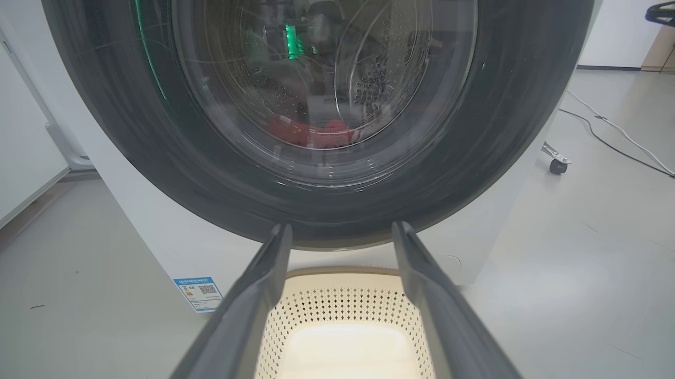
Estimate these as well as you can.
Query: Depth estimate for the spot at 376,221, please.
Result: about 12.2 inches
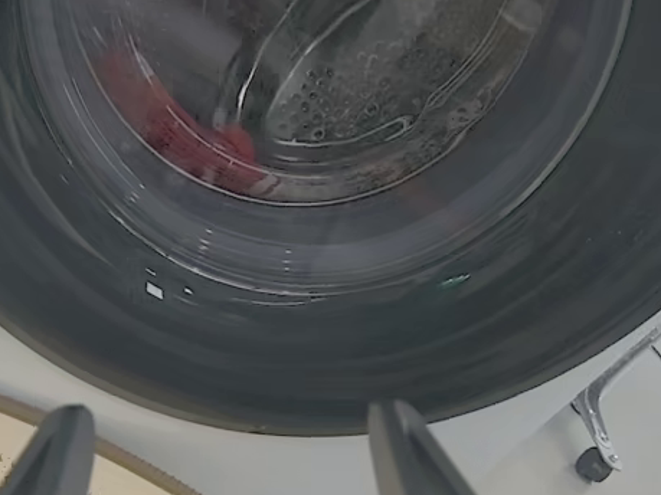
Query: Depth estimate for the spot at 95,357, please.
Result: about 14.5 inches
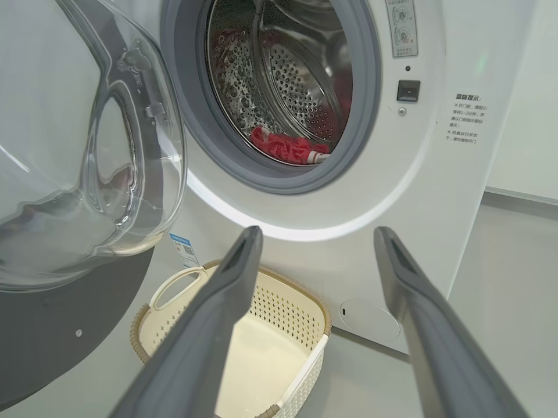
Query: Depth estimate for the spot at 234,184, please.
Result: about 18.4 inches
